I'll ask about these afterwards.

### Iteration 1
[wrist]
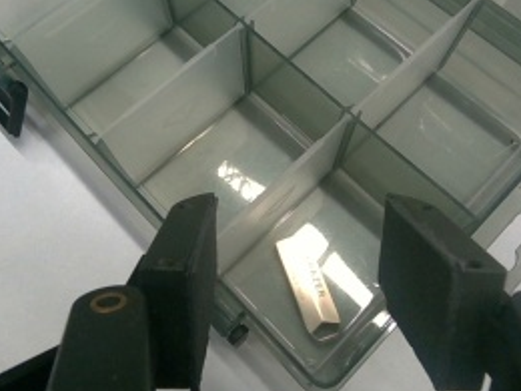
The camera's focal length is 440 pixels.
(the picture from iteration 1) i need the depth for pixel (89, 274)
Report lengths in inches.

6.3 in


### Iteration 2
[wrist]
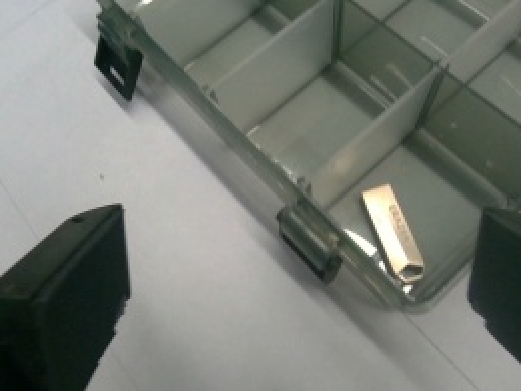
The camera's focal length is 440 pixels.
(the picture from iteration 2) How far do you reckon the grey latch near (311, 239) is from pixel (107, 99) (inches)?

5.0 in

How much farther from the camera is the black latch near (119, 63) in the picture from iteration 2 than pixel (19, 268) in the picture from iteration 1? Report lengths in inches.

1.2 in

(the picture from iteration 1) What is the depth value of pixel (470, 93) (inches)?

7.2 in

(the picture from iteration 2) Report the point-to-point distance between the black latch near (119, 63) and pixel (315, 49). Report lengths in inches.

3.4 in

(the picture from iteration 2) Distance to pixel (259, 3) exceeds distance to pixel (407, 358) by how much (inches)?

2.3 in

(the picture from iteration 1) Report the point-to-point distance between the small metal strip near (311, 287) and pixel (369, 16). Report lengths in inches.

4.9 in

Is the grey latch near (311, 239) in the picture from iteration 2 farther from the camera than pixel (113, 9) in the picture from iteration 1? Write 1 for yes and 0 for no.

0

